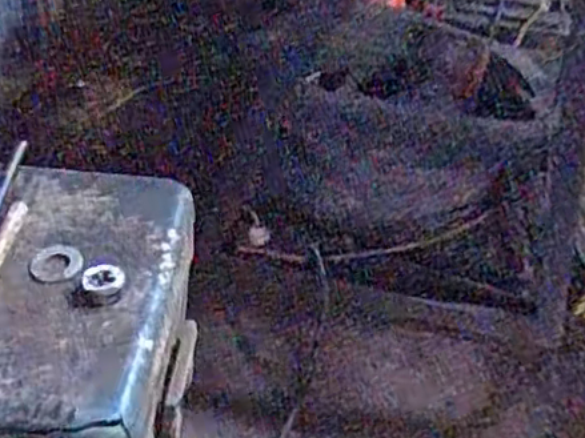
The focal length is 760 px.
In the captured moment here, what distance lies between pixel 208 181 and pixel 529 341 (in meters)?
0.513

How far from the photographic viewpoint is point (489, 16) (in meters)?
1.044

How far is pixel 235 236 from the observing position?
112.4 centimetres

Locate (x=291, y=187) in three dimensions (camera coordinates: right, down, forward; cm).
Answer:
(-0.3, -4.7, 113.2)

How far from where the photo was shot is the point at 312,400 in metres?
1.011

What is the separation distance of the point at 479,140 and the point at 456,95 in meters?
0.085

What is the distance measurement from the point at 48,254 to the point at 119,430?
195 mm

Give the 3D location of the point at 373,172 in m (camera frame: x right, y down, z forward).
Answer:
(0.120, -0.070, 1.160)

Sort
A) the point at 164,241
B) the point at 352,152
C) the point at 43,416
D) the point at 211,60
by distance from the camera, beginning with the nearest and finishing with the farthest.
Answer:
the point at 43,416 < the point at 164,241 < the point at 211,60 < the point at 352,152

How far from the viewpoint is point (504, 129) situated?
1.172 metres

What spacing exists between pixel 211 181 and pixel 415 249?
328 mm

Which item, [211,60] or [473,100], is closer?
[211,60]

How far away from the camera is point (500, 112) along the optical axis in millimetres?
1162

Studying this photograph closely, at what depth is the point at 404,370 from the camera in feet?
3.462

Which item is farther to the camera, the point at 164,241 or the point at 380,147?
the point at 380,147

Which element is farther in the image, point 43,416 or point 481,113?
point 481,113

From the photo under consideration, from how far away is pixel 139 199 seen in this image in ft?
2.261

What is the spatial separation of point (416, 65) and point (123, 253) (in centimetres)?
60.4

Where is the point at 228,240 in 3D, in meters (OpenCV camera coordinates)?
(-0.094, 0.031, 1.111)

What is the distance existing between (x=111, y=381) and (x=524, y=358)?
2.442ft

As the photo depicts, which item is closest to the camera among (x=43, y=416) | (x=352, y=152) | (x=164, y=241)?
(x=43, y=416)

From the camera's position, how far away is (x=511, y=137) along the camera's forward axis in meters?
1.176

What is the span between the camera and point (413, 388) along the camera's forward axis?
3.404 ft
